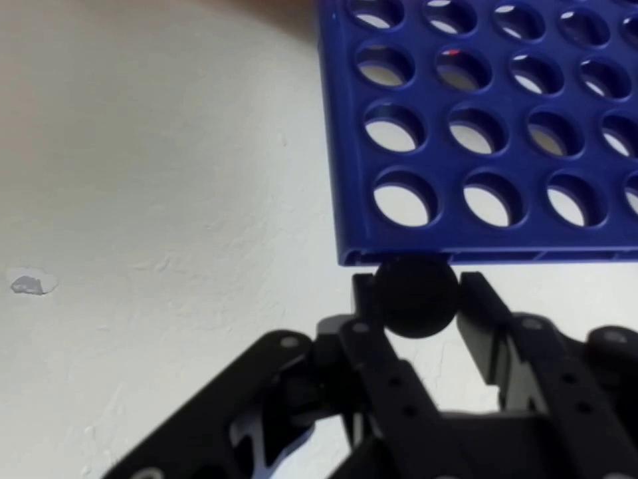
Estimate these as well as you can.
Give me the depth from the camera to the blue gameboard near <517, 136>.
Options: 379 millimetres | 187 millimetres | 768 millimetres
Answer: 187 millimetres
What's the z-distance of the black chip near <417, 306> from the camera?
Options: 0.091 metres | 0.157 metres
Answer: 0.157 metres
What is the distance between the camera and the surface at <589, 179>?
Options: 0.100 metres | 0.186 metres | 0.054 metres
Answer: 0.186 metres
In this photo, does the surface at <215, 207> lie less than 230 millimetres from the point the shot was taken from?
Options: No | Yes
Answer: No
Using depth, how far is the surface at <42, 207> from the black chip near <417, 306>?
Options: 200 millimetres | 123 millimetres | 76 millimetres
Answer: 200 millimetres
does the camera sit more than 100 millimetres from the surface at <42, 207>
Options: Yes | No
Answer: Yes
